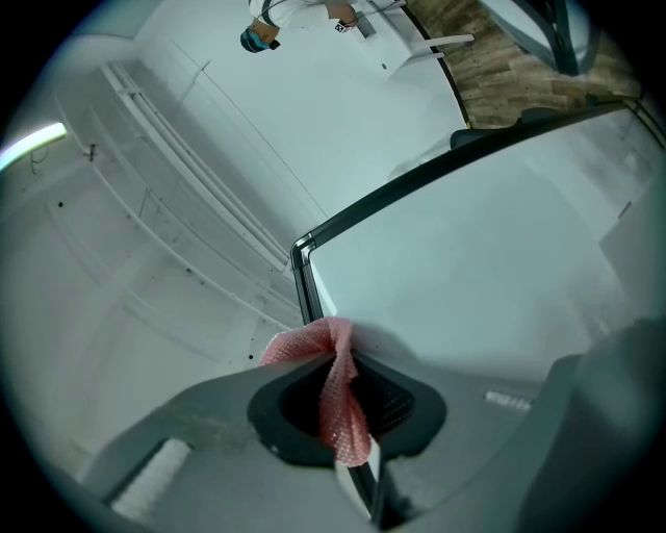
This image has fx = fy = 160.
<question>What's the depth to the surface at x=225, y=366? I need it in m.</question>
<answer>about 1.362 metres</answer>
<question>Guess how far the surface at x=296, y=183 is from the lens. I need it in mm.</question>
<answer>about 1547 millimetres</answer>
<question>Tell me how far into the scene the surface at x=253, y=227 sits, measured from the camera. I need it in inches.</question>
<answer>about 52.7 inches</answer>
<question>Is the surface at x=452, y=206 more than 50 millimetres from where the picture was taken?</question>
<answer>yes</answer>
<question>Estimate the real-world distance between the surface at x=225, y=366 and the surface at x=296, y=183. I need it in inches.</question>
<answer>about 85.5 inches</answer>
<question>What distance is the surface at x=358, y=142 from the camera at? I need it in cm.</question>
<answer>about 127.1 centimetres</answer>
